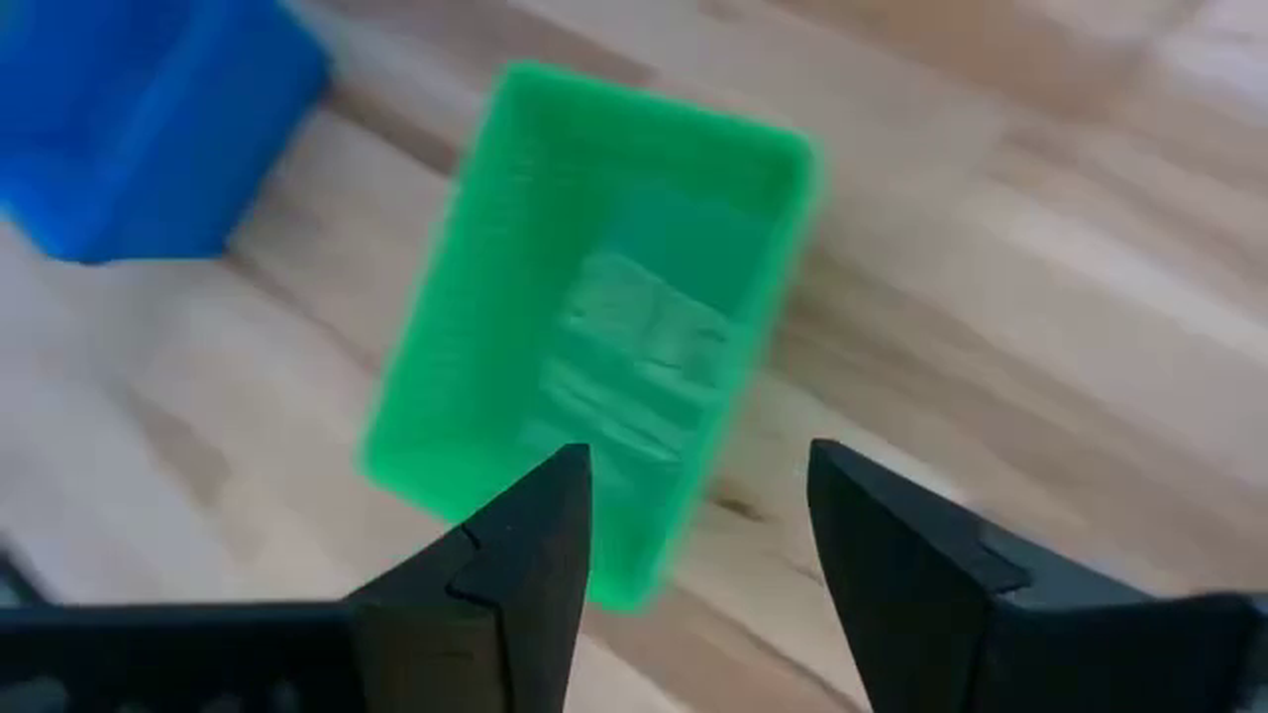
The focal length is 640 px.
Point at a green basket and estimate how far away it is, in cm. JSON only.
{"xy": [583, 339], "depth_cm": 27.8}
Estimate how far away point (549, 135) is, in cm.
24.3
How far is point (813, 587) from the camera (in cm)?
24.8
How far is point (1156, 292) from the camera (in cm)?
22.2
